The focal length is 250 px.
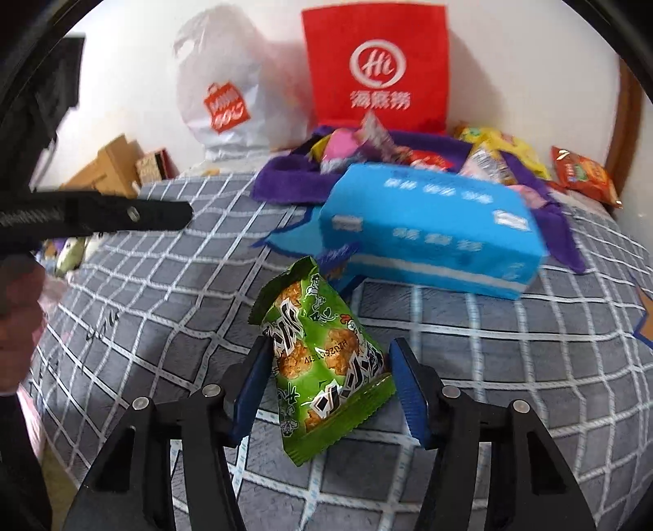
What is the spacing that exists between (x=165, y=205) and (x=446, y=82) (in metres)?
0.401

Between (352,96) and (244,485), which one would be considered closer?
(244,485)

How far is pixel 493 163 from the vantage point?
0.722 ft

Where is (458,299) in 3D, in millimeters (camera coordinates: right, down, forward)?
(92, 15, 166)

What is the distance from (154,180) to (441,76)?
86.6 centimetres

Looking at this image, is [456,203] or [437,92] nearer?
[456,203]

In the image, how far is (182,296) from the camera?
190mm

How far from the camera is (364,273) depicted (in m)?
0.187

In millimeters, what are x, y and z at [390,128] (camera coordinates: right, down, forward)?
(97, -248, 359)

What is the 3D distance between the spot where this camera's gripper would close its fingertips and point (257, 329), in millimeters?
63

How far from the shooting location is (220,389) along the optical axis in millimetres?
72

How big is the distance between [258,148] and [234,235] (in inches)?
10.69

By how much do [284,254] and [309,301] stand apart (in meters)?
0.117

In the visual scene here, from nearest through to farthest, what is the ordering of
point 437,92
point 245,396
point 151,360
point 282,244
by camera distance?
point 245,396 → point 151,360 → point 282,244 → point 437,92

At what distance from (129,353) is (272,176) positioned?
0.227 metres

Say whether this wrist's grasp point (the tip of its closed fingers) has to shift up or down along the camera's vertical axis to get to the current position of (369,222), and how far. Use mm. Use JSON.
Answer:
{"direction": "up", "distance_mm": 70}

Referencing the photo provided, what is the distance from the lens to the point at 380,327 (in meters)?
0.159

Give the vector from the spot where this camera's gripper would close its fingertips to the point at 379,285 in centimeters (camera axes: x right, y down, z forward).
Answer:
(3.4, -3.1, 5.4)

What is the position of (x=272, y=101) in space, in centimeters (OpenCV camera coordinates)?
(-10.3, -30.4, 34.6)

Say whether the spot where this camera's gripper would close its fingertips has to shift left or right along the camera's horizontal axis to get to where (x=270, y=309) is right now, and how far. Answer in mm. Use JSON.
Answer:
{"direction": "left", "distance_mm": 30}

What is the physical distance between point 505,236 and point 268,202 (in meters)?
0.242

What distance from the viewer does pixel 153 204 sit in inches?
3.98

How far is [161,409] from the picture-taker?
6.2cm

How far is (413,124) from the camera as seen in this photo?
33.9 centimetres

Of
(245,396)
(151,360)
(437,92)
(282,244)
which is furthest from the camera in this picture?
(437,92)

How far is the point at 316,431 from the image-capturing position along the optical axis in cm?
8.8

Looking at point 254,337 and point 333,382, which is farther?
point 254,337
